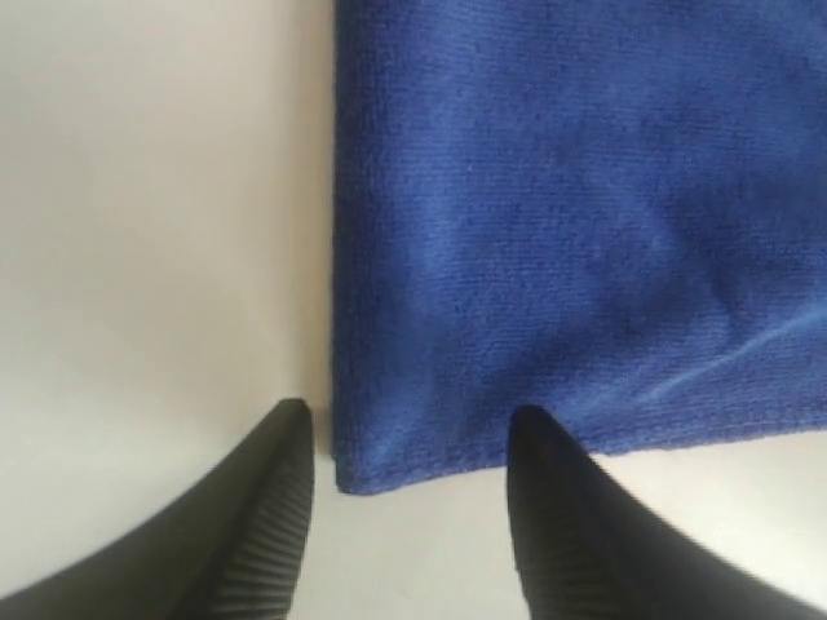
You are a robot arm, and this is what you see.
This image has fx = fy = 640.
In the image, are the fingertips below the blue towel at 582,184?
yes
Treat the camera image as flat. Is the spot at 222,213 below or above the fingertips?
above
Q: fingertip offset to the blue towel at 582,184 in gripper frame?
right by 36 millimeters, up by 44 millimeters and forward by 29 millimeters
